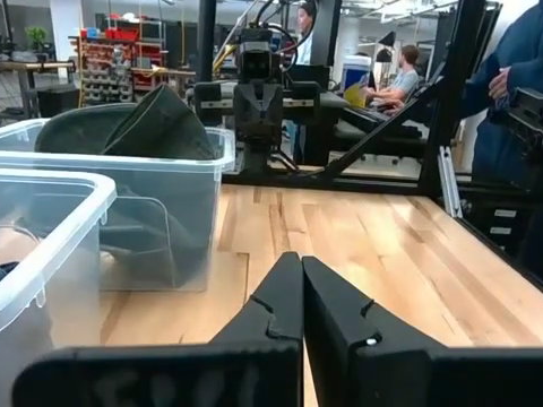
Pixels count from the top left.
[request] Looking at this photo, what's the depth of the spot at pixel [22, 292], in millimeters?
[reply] I'd estimate 166 mm.
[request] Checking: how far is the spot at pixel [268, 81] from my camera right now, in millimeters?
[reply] Maybe 509 mm.
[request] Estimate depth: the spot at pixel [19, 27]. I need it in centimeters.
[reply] Roughly 362.1 cm.
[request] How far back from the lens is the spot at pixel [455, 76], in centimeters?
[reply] Around 66.3 cm.
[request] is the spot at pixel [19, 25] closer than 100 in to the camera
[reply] no
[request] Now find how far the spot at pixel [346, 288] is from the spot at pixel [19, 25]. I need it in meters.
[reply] Roughly 4.696 m.
